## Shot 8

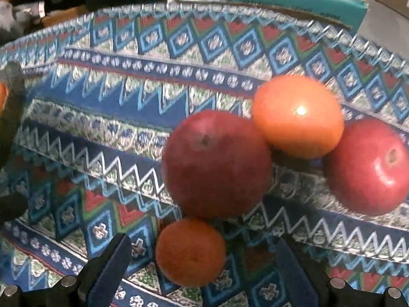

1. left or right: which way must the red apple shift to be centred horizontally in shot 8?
left
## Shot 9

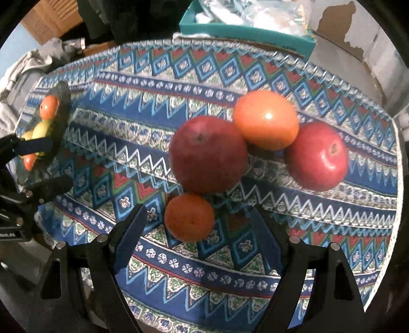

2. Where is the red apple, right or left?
right
